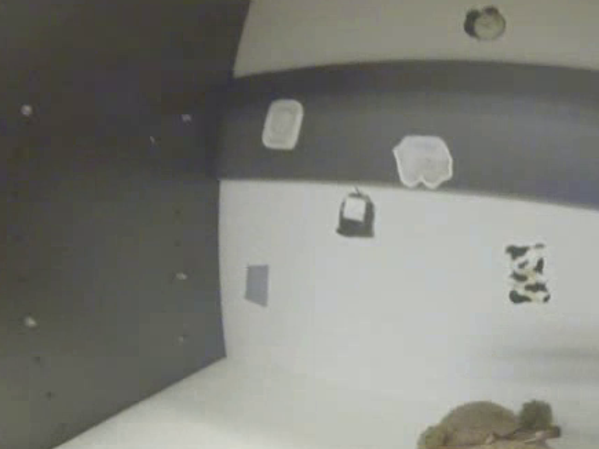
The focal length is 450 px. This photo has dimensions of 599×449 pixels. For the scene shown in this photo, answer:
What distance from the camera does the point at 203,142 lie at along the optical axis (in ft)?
1.392

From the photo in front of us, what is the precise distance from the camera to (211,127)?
42.8cm

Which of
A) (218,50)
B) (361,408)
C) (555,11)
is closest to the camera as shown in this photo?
(555,11)

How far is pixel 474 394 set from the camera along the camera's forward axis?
13.01 inches

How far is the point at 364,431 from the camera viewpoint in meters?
0.326

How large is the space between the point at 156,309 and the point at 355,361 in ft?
0.646

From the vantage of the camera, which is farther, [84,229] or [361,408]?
[361,408]

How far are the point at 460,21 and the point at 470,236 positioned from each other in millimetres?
202

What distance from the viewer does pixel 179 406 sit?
1.209 ft

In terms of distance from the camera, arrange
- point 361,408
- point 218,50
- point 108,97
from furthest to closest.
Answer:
point 218,50 → point 361,408 → point 108,97

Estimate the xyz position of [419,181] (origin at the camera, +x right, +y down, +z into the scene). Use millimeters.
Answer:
(92, -40, 337)

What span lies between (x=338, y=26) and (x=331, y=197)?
17.6cm

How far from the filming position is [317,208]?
1.276ft

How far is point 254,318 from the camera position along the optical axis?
1.457 ft

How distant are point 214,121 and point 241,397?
300 millimetres

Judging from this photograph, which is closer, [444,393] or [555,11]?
[555,11]

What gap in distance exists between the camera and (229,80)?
1.413 ft

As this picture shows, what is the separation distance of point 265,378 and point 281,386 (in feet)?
0.079

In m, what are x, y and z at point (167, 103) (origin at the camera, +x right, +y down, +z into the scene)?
(-0.126, -0.125, 0.379)

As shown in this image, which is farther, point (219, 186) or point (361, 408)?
point (219, 186)

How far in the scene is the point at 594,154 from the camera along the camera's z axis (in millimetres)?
265

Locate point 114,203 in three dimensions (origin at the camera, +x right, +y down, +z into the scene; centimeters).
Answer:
(-15.5, -2.7, 34.7)

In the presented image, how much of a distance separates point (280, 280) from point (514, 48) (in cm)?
30.6
